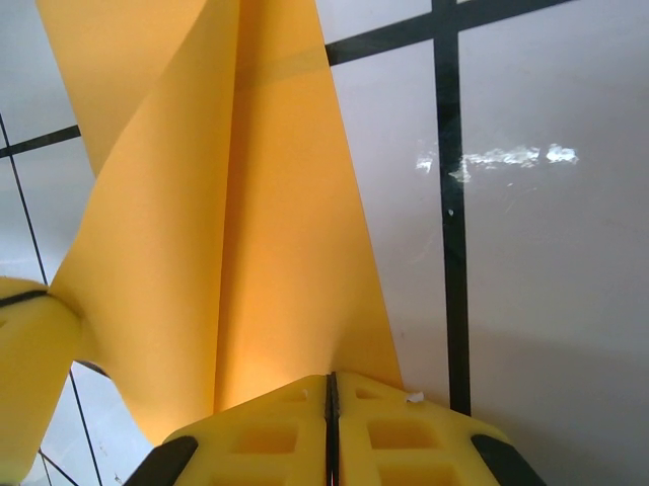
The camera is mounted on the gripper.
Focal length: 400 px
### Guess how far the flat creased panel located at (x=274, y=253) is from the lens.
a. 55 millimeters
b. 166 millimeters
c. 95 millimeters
c. 95 millimeters

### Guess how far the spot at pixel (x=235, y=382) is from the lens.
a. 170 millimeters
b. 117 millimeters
b. 117 millimeters

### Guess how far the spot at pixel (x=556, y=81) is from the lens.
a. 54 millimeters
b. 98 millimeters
a. 54 millimeters

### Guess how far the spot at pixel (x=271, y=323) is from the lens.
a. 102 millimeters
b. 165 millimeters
a. 102 millimeters

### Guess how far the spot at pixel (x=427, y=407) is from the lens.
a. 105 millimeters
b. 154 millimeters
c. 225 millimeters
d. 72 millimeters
d. 72 millimeters

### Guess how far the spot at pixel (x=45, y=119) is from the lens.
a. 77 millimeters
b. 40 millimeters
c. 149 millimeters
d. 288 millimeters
c. 149 millimeters

